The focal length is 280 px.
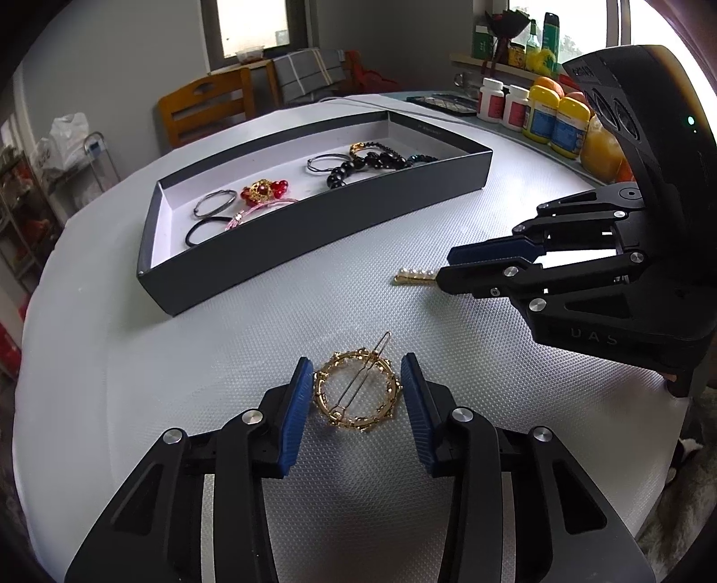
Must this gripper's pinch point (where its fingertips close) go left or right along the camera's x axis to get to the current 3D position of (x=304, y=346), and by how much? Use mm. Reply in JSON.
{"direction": "left", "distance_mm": 28}

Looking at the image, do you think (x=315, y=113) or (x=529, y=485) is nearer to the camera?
(x=529, y=485)

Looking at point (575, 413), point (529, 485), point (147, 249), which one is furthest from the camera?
point (147, 249)

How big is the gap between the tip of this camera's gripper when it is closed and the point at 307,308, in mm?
46

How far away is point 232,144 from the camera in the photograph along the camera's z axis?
1.232 ft

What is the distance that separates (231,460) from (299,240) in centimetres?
14.0

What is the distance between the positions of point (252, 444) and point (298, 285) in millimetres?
113

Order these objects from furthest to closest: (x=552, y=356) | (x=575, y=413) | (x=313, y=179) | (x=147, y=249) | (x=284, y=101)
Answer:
1. (x=284, y=101)
2. (x=313, y=179)
3. (x=147, y=249)
4. (x=552, y=356)
5. (x=575, y=413)

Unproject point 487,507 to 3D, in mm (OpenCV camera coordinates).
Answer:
(28, 46, 42)

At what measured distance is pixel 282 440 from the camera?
0.067 meters

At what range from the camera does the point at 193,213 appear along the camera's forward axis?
0.756 ft

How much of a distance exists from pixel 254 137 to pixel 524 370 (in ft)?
1.569

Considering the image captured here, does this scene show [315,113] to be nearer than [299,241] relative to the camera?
No

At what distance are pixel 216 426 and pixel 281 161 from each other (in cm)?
27.5

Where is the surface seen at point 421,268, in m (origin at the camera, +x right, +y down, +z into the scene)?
(0.040, -0.017, 0.170)

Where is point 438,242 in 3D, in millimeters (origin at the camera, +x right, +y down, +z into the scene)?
(56, -38, 186)

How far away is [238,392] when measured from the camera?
0.403 feet

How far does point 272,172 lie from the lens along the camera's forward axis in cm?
26.8

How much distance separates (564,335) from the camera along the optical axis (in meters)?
0.079

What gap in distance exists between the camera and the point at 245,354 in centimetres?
13.7

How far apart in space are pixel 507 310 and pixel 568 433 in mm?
82

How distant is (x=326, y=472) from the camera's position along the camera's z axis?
0.323ft

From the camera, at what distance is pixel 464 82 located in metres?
0.591

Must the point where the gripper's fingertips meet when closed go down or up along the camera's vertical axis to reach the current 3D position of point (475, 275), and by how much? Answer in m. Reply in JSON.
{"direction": "up", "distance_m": 0.046}

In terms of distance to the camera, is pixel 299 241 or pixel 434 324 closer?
pixel 434 324

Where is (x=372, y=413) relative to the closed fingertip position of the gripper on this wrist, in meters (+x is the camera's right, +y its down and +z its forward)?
(0.006, 0.017, -0.016)

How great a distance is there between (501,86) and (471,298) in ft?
1.656
